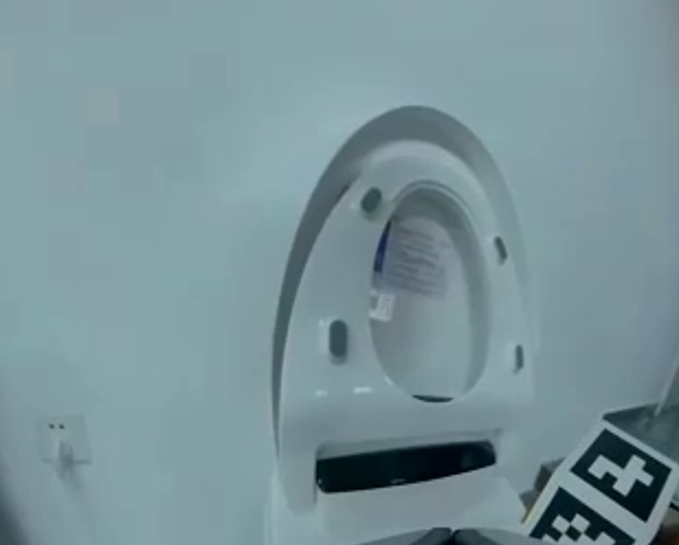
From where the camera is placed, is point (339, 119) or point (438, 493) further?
point (339, 119)

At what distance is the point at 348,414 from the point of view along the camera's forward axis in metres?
0.334

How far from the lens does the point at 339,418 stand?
33.2 cm

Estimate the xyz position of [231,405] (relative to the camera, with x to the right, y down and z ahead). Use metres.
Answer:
(-0.179, 0.199, 0.512)

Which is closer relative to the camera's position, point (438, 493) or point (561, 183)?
point (438, 493)

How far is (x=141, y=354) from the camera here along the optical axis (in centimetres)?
47.3

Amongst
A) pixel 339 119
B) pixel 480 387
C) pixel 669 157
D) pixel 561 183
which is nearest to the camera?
pixel 480 387

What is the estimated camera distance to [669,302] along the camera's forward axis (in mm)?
861

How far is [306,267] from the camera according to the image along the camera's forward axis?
370mm

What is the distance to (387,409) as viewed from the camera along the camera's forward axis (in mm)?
348

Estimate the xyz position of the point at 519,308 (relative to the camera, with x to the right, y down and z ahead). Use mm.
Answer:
(269, 45, 453)

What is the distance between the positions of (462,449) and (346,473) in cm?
17.3

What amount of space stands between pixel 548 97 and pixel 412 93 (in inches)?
13.36

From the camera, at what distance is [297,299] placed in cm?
35.5

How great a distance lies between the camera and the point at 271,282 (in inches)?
20.23

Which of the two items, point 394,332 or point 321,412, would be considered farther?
point 394,332

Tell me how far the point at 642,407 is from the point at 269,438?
1422mm

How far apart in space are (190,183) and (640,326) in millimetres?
1283

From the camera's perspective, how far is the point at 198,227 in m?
0.484

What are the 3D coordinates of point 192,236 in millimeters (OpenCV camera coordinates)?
(-202, -54, 482)

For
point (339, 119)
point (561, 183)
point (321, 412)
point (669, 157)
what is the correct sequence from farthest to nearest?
point (669, 157) → point (561, 183) → point (339, 119) → point (321, 412)

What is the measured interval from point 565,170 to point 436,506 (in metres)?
0.757

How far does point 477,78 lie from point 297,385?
0.612 m
